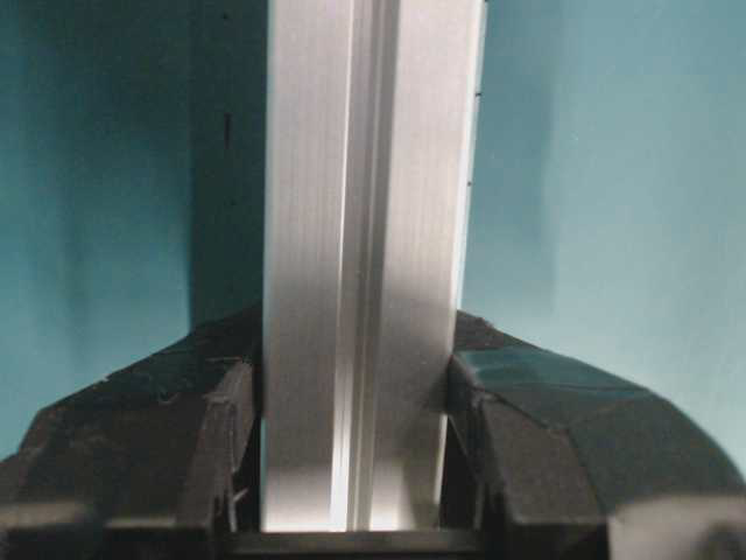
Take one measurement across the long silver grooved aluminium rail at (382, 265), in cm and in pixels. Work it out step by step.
Actual size ≈ 2.8 cm
Edge pixels: (266, 263), (458, 267)
Apparent size = sqrt((458 - 266)^2 + (267 - 263)^2) = 192 px
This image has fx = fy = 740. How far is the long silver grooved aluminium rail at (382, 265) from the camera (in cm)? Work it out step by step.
Depth = focal length * actual size / apparent size = 740 * 2.8 / 192 = 10.8 cm
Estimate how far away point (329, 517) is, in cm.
11.7
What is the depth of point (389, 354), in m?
0.11
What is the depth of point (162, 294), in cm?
15.0
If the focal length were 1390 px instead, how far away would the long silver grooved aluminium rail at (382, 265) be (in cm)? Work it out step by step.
Depth = focal length * actual size / apparent size = 1390 * 2.8 / 192 = 20.3 cm
